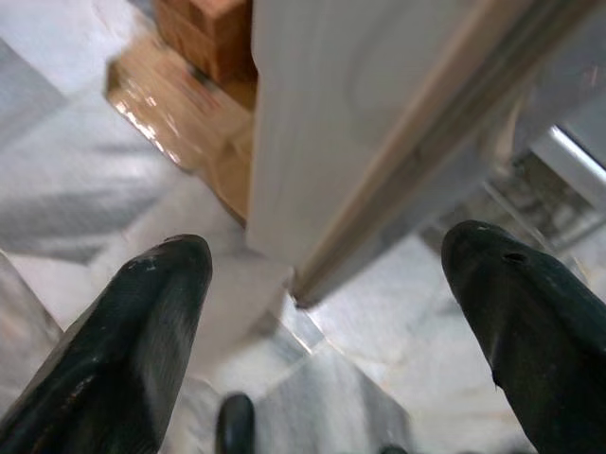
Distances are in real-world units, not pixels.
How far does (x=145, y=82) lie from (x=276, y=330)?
620 millimetres

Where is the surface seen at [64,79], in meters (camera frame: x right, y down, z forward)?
(-0.533, -0.319, 0.848)

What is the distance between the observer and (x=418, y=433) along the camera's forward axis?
27.83 inches

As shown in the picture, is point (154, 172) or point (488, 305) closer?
point (488, 305)

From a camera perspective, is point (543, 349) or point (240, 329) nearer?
point (543, 349)

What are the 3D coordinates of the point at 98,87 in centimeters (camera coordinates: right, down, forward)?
(-46.3, -30.4, 85.3)

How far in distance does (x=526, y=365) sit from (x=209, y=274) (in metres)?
0.075

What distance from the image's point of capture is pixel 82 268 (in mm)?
720

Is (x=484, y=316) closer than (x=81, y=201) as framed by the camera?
Yes

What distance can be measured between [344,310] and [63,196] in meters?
0.600

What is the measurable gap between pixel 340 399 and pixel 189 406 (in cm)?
26.7

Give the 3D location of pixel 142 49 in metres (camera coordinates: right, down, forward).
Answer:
(-0.381, -0.407, 0.894)

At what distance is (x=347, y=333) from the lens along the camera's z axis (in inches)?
29.34

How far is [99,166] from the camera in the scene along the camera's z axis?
79.3 cm

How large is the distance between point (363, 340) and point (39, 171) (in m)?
0.730

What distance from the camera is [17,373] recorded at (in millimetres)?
659

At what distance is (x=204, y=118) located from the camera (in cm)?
85.8

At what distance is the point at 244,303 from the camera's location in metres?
0.733

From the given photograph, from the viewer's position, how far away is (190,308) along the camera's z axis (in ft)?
0.279

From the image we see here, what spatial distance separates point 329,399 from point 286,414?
3.20 inches

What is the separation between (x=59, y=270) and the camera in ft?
2.345
